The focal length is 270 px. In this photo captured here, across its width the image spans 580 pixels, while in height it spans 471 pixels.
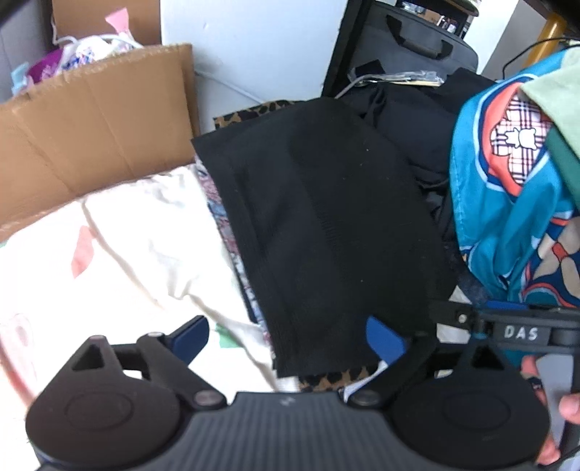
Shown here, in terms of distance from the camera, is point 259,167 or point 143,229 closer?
point 259,167

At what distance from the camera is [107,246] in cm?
29.7

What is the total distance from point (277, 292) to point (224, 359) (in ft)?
0.34

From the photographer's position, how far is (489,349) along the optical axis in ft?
0.23

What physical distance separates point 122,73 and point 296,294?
301 mm

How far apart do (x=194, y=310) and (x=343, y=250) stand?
0.564ft

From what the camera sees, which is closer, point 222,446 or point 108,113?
point 222,446

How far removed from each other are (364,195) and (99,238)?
1.136 ft

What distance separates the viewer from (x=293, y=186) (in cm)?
24.7

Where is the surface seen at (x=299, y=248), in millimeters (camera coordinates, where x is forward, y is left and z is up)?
(235, -10, 3)

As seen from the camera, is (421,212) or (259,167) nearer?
(259,167)

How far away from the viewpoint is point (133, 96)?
23.5 cm

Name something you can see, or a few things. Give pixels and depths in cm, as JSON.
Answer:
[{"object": "blue patterned garment", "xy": [508, 203], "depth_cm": 24.8}, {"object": "folded black garment", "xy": [326, 232], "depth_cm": 24.5}, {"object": "cardboard box", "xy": [91, 120], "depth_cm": 23.4}, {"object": "white wall", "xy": [261, 44], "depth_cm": 27.2}]

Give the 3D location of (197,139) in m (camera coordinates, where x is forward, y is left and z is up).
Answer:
(0.296, 0.112, 0.140)

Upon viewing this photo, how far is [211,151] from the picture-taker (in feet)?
0.88

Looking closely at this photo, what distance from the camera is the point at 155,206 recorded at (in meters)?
0.33

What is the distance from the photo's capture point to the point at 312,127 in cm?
30.0

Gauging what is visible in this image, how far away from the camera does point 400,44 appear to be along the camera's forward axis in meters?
0.43
